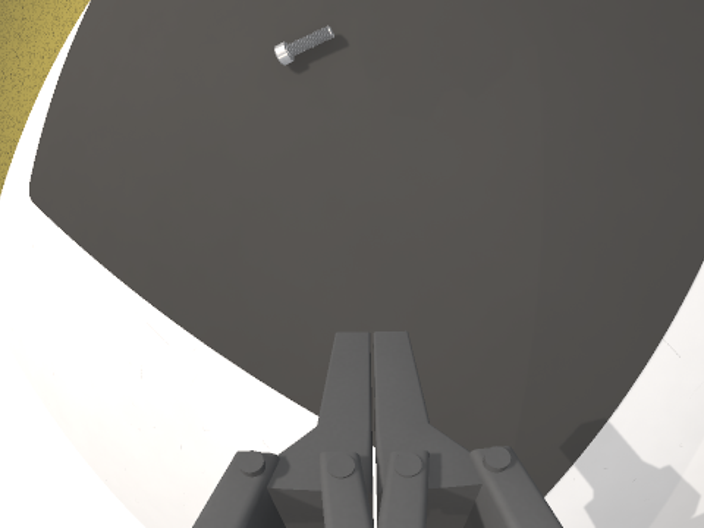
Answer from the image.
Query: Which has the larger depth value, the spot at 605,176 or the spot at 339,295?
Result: The spot at 339,295.
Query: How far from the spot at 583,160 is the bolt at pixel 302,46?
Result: Approx. 6.2 inches.
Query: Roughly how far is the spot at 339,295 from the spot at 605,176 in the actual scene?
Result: Approx. 6.0 inches.
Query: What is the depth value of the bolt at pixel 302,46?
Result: Approx. 7.5 inches.
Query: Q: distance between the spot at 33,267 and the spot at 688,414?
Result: Approx. 20.9 inches.
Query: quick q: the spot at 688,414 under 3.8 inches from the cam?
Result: No.
